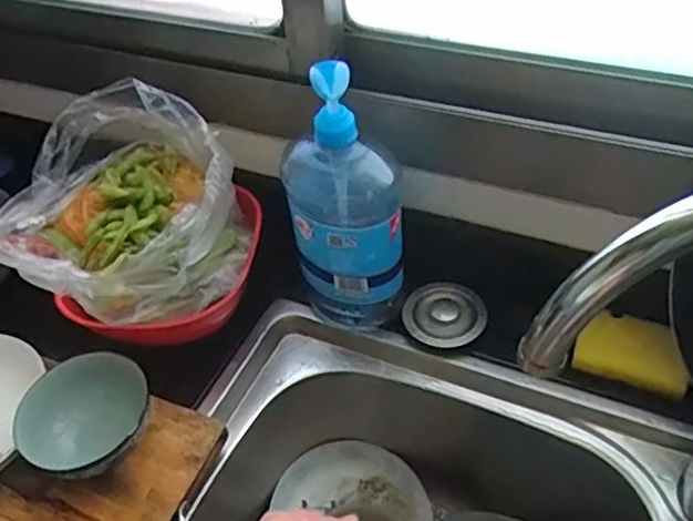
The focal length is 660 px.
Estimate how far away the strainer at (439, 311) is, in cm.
68.2
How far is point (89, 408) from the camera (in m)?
0.548
